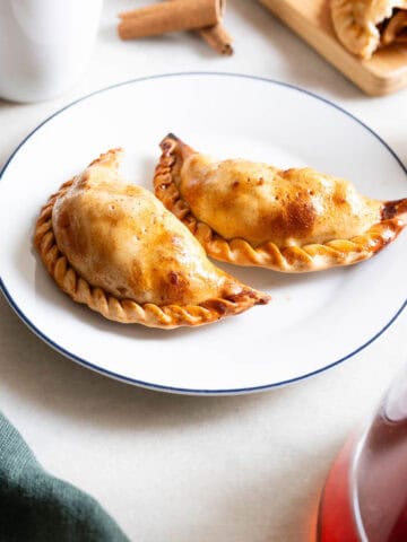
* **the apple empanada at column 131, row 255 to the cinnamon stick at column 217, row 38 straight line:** 250 mm
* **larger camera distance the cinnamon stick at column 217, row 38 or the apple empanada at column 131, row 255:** The cinnamon stick
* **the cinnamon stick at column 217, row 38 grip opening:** 15 mm
